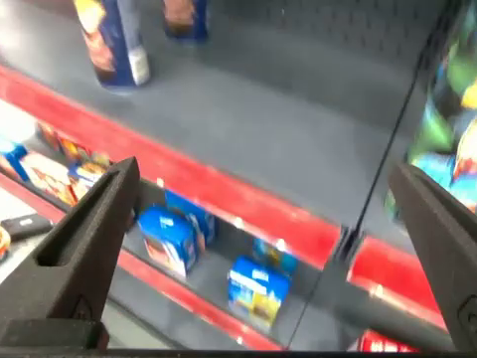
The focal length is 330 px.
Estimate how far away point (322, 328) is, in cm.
56.6
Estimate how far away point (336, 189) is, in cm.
28.9
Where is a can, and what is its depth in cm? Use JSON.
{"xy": [108, 16], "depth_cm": 31.1}
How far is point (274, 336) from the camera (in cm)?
55.8
